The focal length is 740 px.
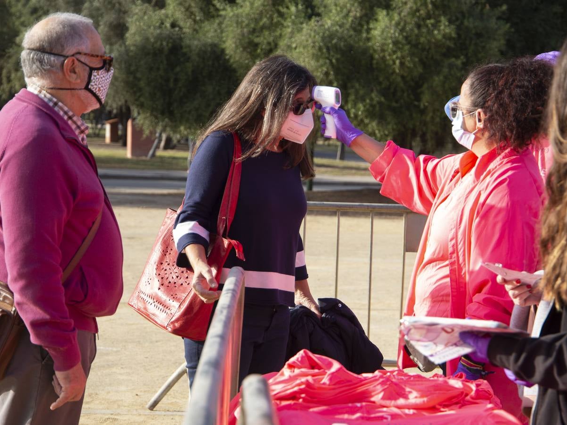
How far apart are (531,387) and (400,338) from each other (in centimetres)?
75

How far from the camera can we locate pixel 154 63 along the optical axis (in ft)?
61.6

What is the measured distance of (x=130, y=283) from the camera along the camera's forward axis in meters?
8.41

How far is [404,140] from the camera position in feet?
61.0

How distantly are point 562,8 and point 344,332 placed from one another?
18.6 m

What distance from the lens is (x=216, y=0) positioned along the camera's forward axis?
19.4 m

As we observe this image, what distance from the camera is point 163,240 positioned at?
3147 millimetres

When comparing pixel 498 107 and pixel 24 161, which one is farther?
pixel 498 107

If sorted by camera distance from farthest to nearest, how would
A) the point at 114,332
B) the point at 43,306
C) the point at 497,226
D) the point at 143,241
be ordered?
the point at 143,241 > the point at 114,332 > the point at 497,226 > the point at 43,306

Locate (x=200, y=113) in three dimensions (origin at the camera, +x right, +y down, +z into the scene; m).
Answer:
(-2.12, -2.52, 18.72)

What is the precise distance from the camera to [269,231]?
292cm

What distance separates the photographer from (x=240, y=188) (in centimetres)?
290

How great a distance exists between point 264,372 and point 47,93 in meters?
1.36

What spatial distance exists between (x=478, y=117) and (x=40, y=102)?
1.72 m

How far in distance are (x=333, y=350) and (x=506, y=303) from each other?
86 cm

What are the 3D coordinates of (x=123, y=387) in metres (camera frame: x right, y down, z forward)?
(-1.12, 1.22, 5.13)

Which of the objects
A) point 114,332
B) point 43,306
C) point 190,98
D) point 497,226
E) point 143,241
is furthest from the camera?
point 190,98

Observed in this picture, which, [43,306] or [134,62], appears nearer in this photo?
[43,306]

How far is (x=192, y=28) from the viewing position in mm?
19718

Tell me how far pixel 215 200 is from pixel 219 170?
0.42ft

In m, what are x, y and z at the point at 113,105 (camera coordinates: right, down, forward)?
(-5.90, -3.72, 25.47)

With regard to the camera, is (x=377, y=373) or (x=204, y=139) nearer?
(x=377, y=373)

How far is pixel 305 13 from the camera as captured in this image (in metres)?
17.6
